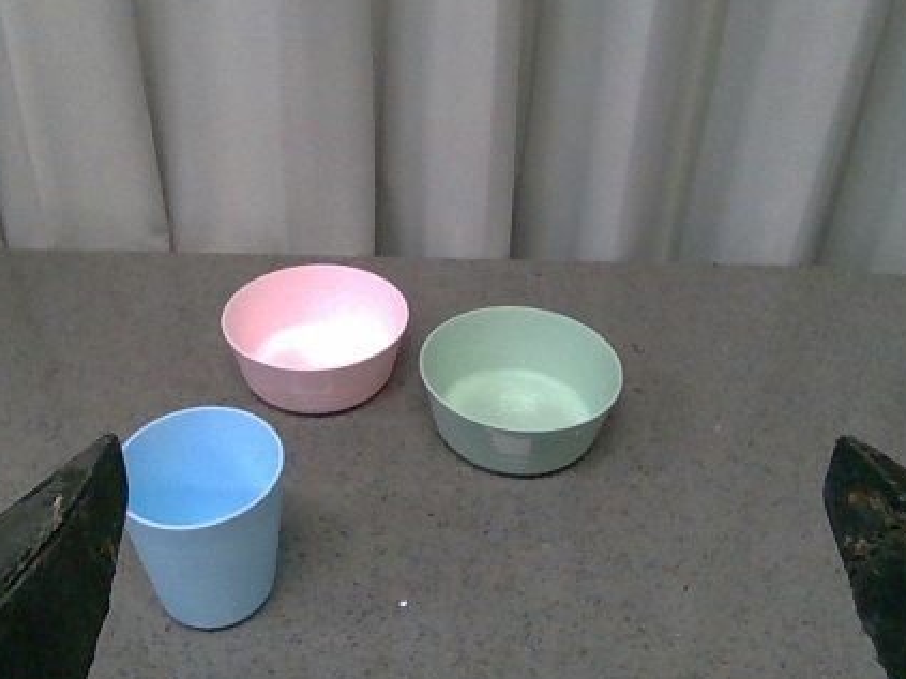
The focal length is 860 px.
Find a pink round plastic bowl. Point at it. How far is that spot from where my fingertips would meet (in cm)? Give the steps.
Where the fingertips would meet: pixel (456, 458), depth ≈ 10.0 cm
Pink round plastic bowl: pixel (313, 330), depth ≈ 60.3 cm
Forward = object depth - fingertip depth = 60.3 - 10.0 = 50.3 cm
Right of the fingertips ≈ -6.1 cm
Down from the fingertips ≈ 2.2 cm
Distance = sqrt(forward^2 + right^2 + down^2) = sqrt(50.3^2 + (-6.1)^2 + 2.2^2) = 50.7 cm
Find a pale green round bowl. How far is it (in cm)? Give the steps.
Pixel: (523, 380)
Opposite edges: (427, 390), (620, 390)
Size in the image = 620 - 427 = 193 px
Actual size ≈ 11.4 cm
Depth = focal length * actual size / size in the image = 860 * 11.4 / 193 = 50.8 cm
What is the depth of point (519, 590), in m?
0.420
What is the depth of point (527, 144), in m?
0.696
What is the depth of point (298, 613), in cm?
41.0
